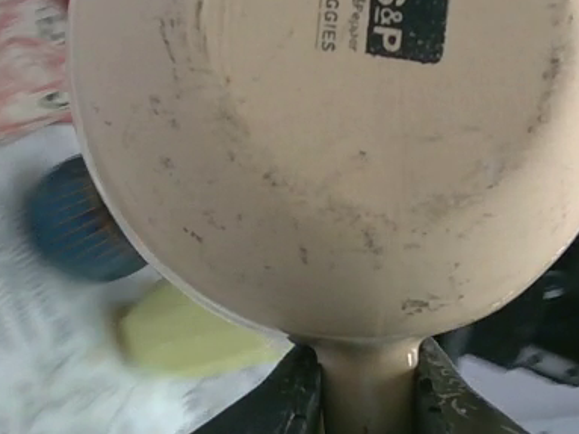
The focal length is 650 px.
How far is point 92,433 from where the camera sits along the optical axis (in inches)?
16.78

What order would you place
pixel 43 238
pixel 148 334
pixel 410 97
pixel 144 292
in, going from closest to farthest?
pixel 410 97 → pixel 43 238 → pixel 148 334 → pixel 144 292

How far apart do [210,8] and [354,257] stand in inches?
1.40

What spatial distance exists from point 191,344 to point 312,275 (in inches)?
14.63

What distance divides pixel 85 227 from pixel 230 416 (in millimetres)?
342

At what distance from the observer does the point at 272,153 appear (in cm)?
8.2

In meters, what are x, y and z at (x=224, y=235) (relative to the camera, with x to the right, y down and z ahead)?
(-0.008, 0.003, 0.089)

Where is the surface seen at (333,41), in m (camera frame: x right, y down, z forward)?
(0.006, -0.022, 0.082)

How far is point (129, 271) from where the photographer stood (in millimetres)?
448

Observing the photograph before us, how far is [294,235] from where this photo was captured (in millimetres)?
85

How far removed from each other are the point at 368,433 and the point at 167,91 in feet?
0.221

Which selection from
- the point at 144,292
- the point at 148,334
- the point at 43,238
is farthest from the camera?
the point at 144,292

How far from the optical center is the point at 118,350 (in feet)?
1.551

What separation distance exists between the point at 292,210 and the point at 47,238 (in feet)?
1.237

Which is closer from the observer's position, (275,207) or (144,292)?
(275,207)

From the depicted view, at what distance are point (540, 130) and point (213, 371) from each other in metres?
0.407

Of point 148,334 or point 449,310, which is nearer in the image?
point 449,310

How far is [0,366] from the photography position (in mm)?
390

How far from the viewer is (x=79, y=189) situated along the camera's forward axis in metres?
0.417

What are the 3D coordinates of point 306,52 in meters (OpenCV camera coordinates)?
(0.002, -0.020, 0.082)

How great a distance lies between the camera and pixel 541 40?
3.20 inches

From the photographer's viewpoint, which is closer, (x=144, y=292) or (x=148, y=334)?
(x=148, y=334)

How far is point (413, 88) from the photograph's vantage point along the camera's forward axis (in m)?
0.081
